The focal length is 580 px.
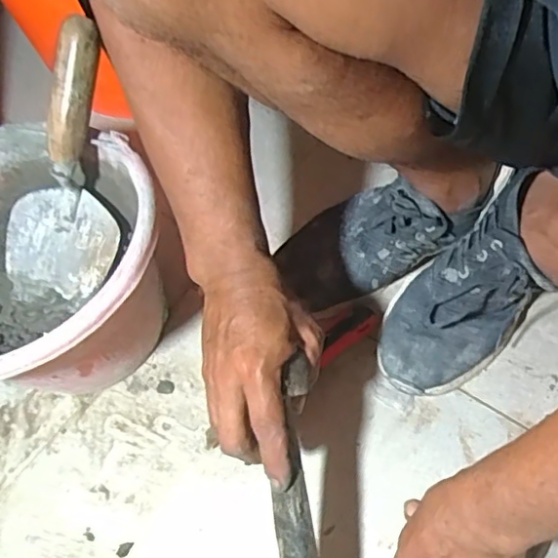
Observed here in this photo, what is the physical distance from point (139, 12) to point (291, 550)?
351 mm

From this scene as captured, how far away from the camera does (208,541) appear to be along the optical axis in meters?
0.506

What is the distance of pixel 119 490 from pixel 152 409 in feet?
0.264

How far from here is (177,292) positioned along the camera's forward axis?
0.647m

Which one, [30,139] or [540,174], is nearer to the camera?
[540,174]

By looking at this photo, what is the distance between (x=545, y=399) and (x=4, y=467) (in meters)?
0.518

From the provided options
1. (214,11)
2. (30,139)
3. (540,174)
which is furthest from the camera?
(30,139)

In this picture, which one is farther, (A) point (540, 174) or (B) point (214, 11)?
(A) point (540, 174)

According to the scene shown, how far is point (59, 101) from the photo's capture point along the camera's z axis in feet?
1.715

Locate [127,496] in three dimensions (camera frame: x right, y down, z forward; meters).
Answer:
(-0.135, 0.204, 0.542)

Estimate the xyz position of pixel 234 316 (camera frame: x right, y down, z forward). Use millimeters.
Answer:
(-29, 31, 437)

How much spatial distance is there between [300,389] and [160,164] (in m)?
0.191

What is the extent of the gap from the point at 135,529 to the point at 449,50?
0.461 m

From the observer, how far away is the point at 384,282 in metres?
0.596

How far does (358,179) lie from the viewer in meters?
0.714

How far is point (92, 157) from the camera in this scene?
58.3cm

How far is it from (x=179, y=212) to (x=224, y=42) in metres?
0.182

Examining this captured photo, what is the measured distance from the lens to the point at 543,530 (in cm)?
30.6

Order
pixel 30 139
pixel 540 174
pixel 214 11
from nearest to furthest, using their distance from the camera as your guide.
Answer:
1. pixel 214 11
2. pixel 540 174
3. pixel 30 139

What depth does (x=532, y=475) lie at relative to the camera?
29.7 centimetres

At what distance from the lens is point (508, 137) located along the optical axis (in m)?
0.360

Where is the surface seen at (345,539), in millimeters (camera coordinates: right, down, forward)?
(61, 232, 487)
